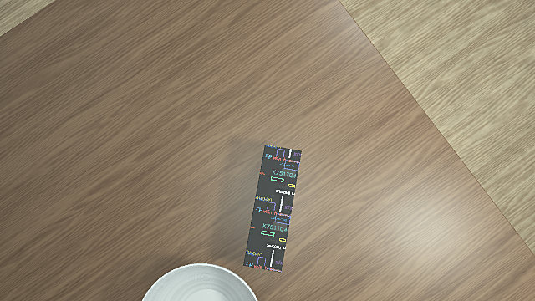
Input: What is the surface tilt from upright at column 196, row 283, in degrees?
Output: 52°
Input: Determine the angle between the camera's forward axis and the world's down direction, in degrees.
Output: 6°
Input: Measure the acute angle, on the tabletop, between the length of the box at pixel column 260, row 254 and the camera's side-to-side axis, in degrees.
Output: 80°
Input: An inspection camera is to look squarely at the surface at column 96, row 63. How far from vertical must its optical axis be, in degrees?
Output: 0°
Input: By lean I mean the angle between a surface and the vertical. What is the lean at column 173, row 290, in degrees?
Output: 46°
